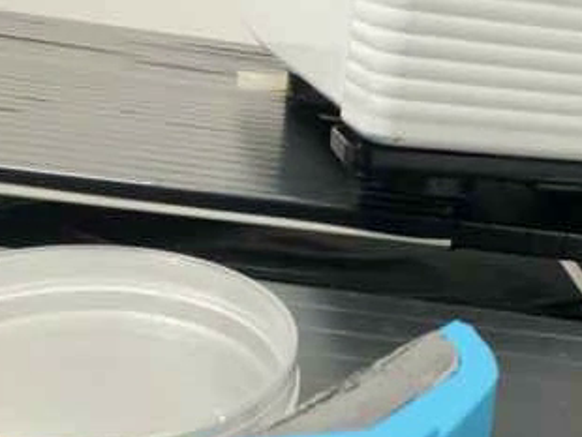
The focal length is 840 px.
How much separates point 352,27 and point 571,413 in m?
0.168

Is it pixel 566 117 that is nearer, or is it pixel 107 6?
pixel 566 117

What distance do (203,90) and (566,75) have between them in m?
0.360

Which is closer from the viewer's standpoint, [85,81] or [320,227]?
[320,227]

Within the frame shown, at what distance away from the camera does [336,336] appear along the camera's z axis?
24.4 cm

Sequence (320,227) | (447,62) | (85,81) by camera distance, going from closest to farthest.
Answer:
1. (447,62)
2. (320,227)
3. (85,81)

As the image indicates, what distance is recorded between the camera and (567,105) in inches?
11.94

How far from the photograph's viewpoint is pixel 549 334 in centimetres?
25.4

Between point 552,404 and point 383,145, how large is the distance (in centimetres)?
13.7

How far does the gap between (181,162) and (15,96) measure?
15.8 centimetres

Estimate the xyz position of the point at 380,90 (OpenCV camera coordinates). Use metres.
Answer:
(0.031, -0.045, 0.297)

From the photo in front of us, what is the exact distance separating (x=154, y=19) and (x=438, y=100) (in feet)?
2.252

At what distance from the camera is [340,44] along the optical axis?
0.338 metres

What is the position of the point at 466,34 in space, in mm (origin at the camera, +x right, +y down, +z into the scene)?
(60, -63, 290)

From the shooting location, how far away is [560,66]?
298 mm

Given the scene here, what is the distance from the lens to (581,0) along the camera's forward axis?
0.291 metres

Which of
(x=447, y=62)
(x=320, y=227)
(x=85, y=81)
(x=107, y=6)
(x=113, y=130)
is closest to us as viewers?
(x=447, y=62)

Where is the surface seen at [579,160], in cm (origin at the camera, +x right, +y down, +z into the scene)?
(11.0, -2.2, 31.6)

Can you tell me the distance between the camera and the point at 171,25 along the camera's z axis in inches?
36.78

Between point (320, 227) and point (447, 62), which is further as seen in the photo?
point (320, 227)

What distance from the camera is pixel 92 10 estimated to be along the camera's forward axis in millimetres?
932

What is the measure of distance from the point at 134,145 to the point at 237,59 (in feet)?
1.251

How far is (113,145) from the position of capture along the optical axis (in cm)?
43.7
